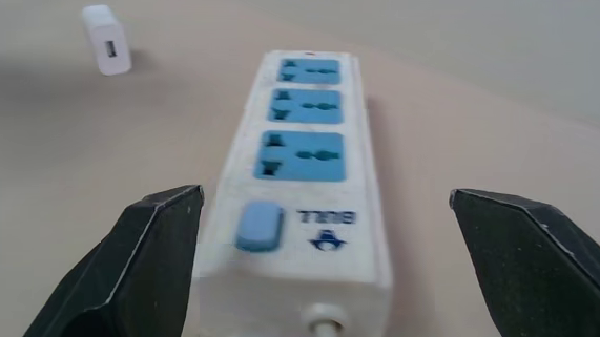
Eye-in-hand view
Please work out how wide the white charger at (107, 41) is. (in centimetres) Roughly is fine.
2 centimetres
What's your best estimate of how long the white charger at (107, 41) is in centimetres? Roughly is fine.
5 centimetres
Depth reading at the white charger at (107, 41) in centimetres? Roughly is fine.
29 centimetres
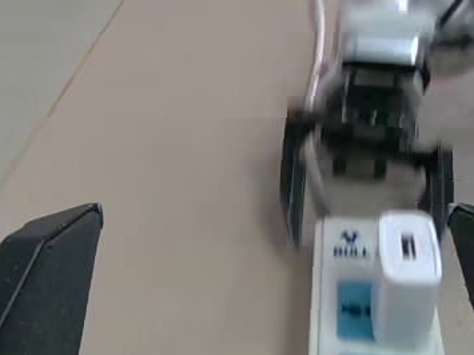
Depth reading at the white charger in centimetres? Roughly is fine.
21 centimetres
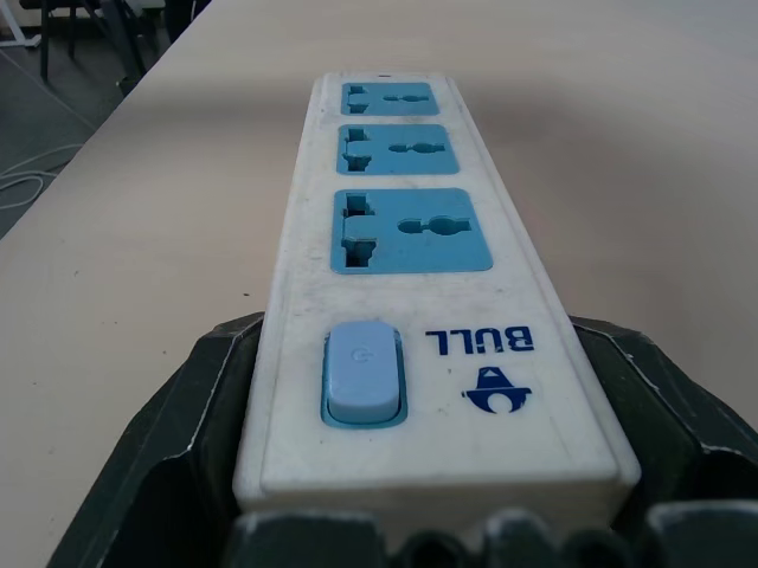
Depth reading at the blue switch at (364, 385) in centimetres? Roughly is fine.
7 centimetres
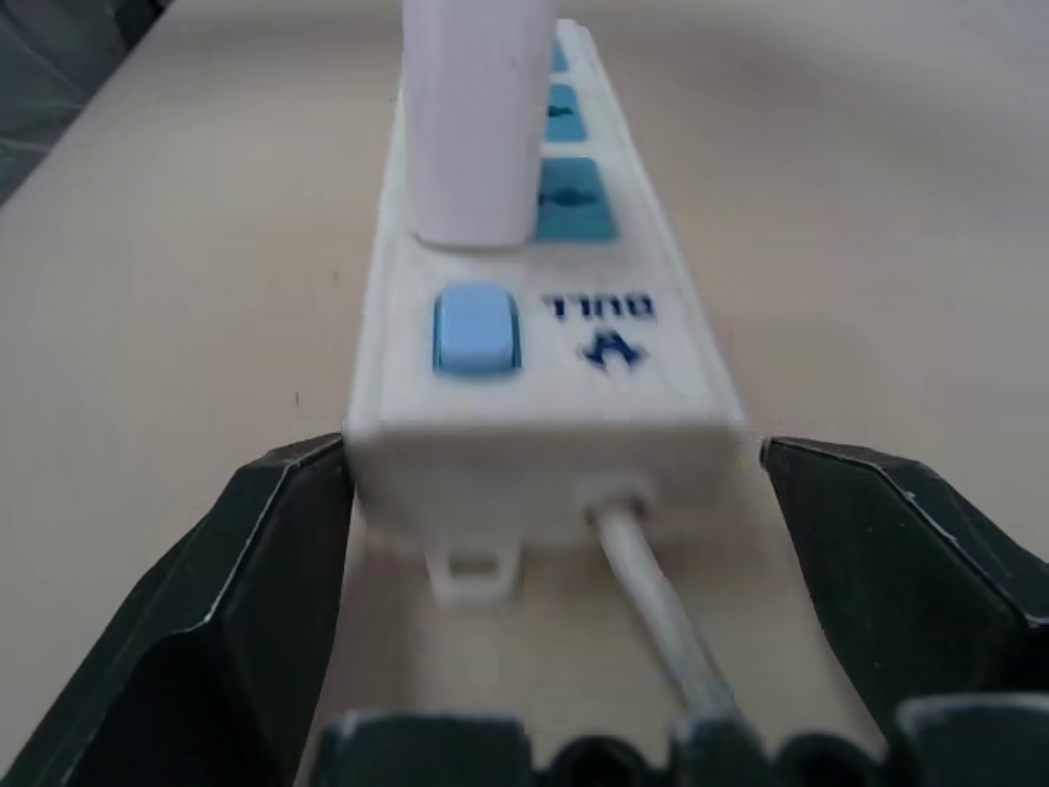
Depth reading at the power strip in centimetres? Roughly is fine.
9 centimetres
